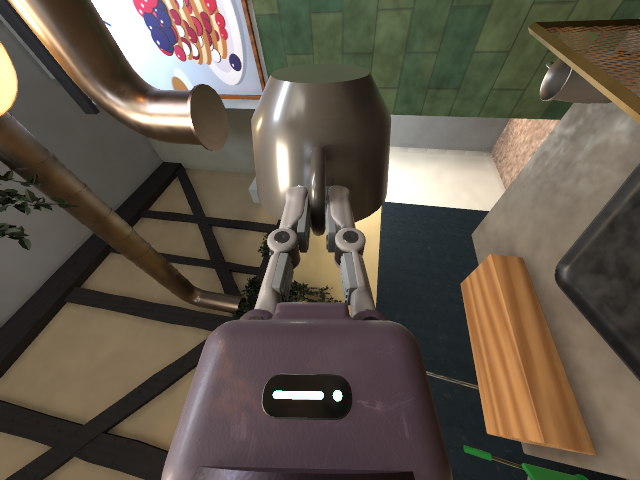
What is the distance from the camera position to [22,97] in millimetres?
1801

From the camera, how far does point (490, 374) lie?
590mm

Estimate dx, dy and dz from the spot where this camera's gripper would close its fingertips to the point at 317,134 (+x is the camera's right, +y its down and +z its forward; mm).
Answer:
(0, -41, 2)

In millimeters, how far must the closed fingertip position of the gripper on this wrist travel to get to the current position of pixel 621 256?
606

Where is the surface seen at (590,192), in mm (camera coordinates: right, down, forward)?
(566, -99, 476)

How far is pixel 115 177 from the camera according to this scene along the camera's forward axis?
2.54 metres

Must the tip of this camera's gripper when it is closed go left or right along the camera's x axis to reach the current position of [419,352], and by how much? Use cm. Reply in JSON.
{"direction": "right", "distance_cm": 2.6}

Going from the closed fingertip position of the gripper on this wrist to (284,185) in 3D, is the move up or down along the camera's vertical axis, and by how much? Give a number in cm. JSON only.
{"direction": "up", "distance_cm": 1.9}

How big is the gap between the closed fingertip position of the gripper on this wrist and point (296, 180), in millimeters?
30

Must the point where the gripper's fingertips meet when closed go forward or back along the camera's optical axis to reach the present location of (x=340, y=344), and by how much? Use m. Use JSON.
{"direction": "back", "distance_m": 0.064}

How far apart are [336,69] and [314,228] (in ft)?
0.34

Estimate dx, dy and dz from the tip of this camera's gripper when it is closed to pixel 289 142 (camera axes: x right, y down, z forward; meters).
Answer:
(-0.016, -0.038, 0.006)

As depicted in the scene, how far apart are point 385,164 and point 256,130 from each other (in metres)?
0.09

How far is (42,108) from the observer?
1916 millimetres

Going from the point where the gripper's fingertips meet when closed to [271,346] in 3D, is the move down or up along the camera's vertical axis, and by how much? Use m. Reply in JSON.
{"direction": "down", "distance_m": 0.041}

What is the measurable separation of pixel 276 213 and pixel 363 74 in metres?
0.10

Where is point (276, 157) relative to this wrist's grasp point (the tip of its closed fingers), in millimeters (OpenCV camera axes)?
(-25, -33, 15)

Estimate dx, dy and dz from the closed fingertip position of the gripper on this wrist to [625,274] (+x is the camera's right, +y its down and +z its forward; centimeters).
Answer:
(52.9, 7.5, 27.4)

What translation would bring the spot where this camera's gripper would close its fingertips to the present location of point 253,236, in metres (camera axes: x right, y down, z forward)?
(-0.683, -0.021, 2.220)

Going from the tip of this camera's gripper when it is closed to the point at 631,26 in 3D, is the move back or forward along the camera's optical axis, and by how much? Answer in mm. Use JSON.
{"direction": "forward", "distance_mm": 145}
